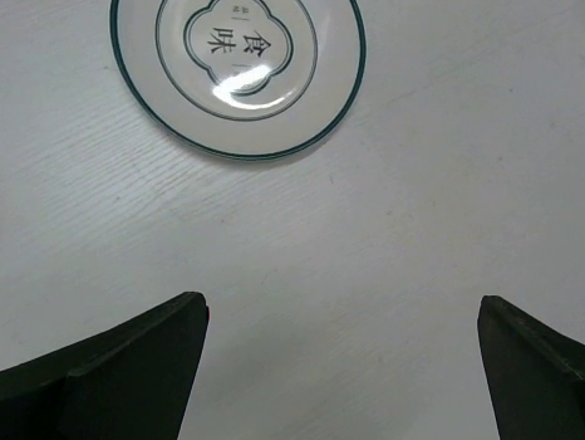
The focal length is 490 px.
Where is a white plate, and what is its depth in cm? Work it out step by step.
Pixel: (239, 43)
Edge pixels: (114, 51), (364, 51)
Size in the image = 364 − 114 = 250 px
Actual size ≈ 18.4 cm
Distance from the camera = focal length × actual size ÷ size in the image = 490 × 18.4 ÷ 250 = 36.1 cm
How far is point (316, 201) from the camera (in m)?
0.389
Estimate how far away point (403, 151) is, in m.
0.410
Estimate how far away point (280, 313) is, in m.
0.381
